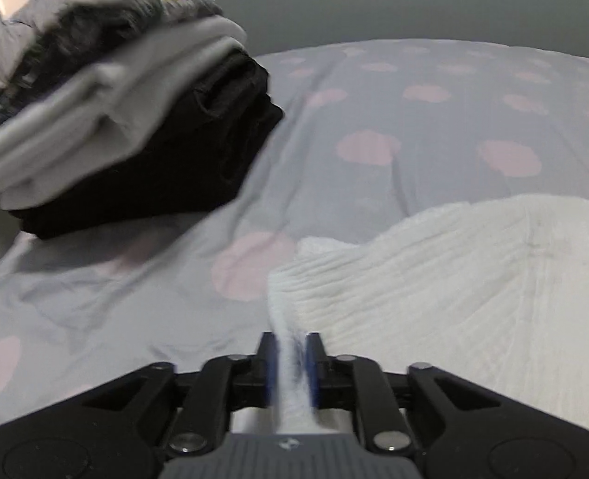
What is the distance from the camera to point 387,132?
0.365 m

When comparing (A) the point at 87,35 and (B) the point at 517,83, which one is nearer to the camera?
(A) the point at 87,35

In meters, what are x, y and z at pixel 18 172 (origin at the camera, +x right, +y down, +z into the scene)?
(-0.267, -0.070, 0.256)

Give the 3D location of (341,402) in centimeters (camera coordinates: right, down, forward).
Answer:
(1.3, 4.6, 9.1)

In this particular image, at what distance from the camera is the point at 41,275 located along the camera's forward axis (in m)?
0.313

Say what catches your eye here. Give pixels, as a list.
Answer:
- white garment [506, 267]

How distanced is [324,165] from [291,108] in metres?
0.178

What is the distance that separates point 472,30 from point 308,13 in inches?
29.72

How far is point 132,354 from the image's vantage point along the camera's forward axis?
0.215 metres

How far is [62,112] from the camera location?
0.205 metres

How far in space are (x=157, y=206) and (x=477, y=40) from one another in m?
1.580

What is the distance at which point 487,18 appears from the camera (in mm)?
1146

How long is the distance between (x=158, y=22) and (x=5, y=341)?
32.7cm

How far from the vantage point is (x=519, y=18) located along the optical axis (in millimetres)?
1080

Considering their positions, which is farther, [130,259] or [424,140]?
[424,140]

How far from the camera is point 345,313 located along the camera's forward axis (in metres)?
0.166

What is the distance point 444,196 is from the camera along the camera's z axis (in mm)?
266

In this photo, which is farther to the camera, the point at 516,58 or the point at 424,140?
the point at 516,58
